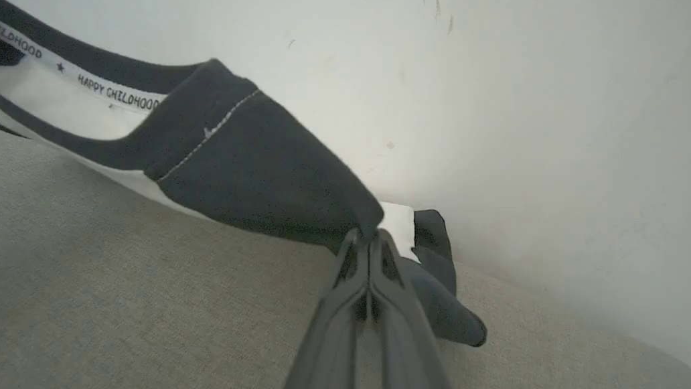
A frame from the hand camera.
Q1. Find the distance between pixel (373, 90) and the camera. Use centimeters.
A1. 38.4

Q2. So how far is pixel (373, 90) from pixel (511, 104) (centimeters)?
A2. 15.1

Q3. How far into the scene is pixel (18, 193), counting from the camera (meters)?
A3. 0.308

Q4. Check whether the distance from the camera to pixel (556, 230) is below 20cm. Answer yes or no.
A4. No

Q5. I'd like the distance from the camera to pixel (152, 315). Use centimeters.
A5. 24.0

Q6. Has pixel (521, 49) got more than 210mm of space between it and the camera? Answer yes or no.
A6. Yes

